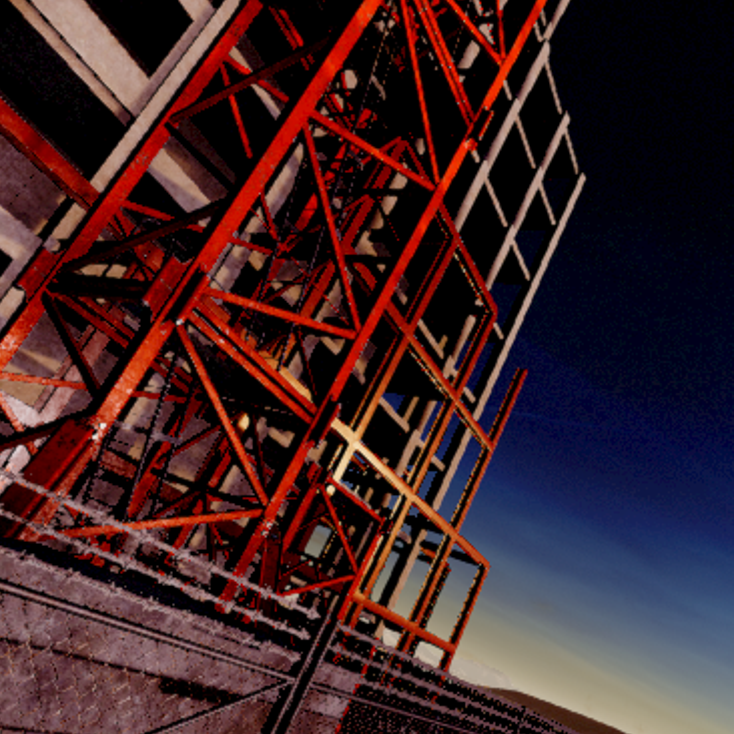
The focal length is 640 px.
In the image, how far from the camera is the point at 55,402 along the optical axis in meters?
12.8

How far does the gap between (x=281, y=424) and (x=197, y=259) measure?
15.4 m

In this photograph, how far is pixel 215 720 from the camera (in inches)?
210

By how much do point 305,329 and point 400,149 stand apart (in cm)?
1220

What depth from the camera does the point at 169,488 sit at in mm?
14832

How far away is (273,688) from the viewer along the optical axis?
11.5 ft

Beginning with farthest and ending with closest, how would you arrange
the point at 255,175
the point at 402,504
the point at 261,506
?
1. the point at 402,504
2. the point at 261,506
3. the point at 255,175

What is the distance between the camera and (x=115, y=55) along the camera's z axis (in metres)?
17.6

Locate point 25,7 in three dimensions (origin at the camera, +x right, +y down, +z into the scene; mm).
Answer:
(-7215, -7538, 16168)

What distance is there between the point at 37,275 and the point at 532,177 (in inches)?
1201

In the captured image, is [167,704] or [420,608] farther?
[420,608]

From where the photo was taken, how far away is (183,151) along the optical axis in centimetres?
2374

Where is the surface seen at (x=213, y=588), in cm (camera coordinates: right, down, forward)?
(-171, 252, 717)

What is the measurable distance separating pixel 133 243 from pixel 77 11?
1210 cm

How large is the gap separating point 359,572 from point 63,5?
14237 millimetres

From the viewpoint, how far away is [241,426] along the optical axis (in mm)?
16219

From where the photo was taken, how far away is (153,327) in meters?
6.21

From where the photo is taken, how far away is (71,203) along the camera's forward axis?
17.0 metres

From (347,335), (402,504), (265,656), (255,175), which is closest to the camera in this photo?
(265,656)

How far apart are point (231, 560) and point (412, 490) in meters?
15.4

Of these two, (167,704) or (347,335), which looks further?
(347,335)

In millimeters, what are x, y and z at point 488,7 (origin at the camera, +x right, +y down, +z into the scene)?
(5341, -14965, 29359)

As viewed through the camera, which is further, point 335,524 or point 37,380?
point 335,524
